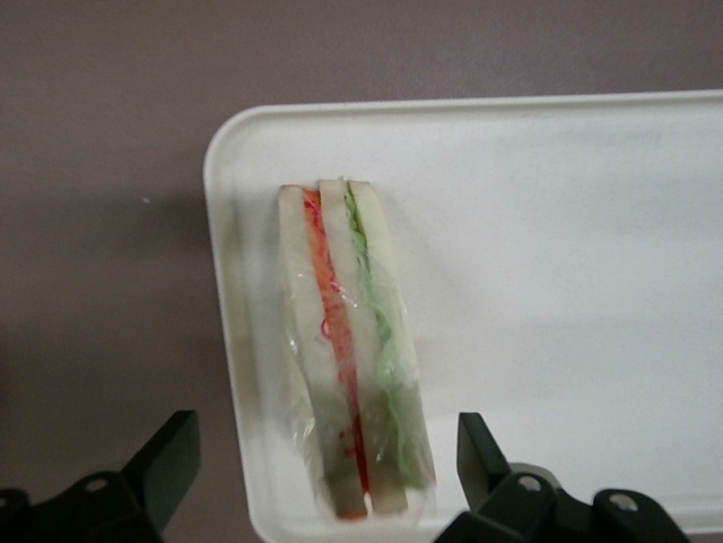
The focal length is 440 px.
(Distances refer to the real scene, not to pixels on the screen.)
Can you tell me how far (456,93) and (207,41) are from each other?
125 mm

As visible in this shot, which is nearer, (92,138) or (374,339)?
(374,339)

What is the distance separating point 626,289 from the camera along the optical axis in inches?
9.84

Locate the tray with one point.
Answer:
(565,226)

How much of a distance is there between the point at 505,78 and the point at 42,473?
35.3 centimetres

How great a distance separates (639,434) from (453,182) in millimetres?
202

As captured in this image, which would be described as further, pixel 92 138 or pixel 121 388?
pixel 121 388

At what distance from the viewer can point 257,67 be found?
0.704ft

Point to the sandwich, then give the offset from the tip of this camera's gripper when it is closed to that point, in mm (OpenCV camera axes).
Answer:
[356, 352], offset (9, -24, 4)

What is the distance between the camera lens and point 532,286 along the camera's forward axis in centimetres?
24.7

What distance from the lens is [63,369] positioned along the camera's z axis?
0.253 m

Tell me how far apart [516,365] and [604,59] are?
0.557 ft

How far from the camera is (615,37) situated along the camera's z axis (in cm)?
21.6

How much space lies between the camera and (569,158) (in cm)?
23.0

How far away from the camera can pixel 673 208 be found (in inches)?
9.42

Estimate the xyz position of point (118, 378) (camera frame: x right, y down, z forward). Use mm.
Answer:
(-144, 59, 255)

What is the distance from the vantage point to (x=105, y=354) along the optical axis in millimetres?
251

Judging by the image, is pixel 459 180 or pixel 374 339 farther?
pixel 459 180

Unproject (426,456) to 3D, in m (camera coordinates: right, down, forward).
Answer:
(0.024, 0.069, 0.168)
